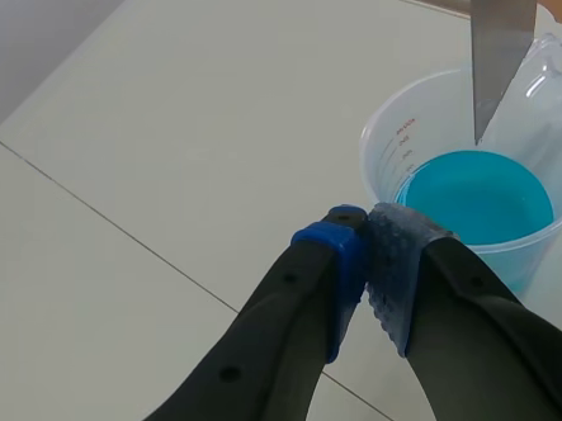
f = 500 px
**Give the pixel coordinates of the liquid.**
(476, 195)

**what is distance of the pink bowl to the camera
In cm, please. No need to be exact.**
Not in frame

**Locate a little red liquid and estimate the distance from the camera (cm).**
Not in this picture

**how far between point (264, 321) and point (51, 377)
In cm, please. No need to be exact.**
About 28 centimeters

